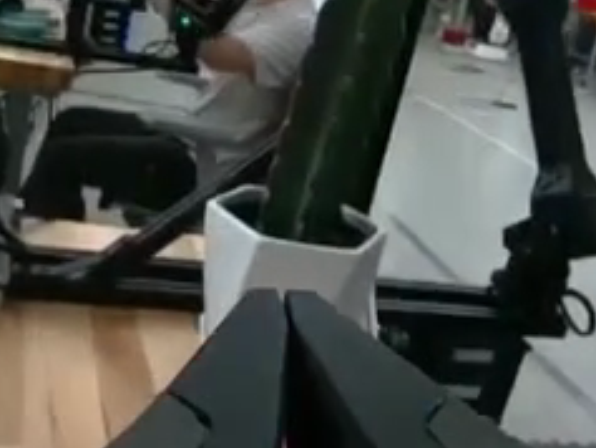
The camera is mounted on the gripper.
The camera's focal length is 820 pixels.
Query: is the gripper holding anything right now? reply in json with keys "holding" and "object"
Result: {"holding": false, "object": null}
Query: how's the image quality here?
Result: a bit blurry and low-res
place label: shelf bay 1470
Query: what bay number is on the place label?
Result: 1470
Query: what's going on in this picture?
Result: a closed black gripper points toward a tall green cactus in a white faceted pot, with a wooden surface, black frame bars and a seated person behind it.
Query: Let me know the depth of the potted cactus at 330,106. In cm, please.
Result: about 60.0 cm
